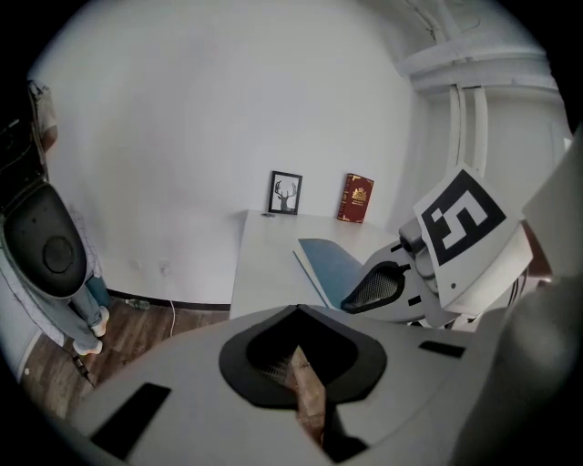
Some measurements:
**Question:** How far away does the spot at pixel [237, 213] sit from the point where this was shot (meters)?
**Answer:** approx. 0.645 m

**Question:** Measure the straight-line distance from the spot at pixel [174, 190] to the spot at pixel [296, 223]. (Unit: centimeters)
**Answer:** approx. 59.9 cm

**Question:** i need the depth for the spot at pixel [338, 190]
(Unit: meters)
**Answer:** approx. 0.732 m

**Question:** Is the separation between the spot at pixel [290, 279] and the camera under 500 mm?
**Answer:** yes

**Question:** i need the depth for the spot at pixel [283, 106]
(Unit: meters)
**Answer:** approx. 0.500 m

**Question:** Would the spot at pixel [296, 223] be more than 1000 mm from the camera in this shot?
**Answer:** no

